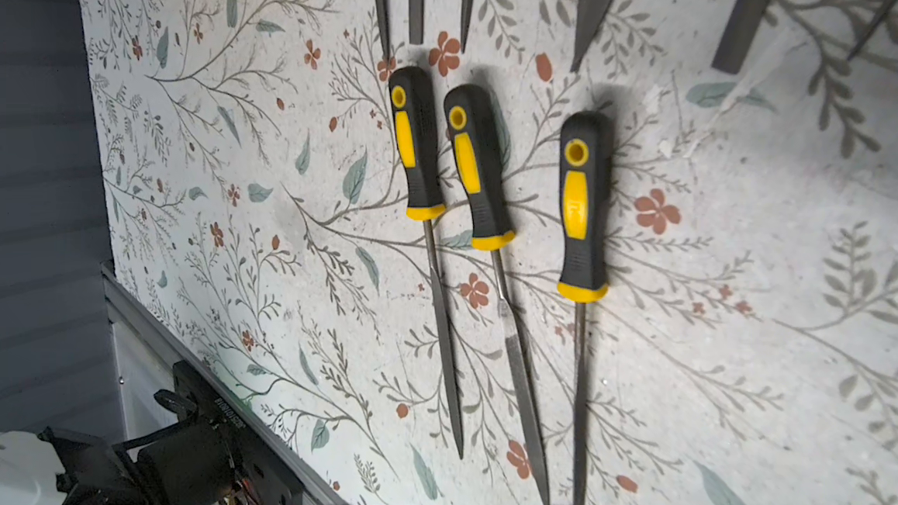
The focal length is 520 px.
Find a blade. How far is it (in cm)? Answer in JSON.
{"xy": [439, 296], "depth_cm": 24.3}
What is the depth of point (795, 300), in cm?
15.3
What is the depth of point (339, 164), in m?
0.281
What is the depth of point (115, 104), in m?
0.478
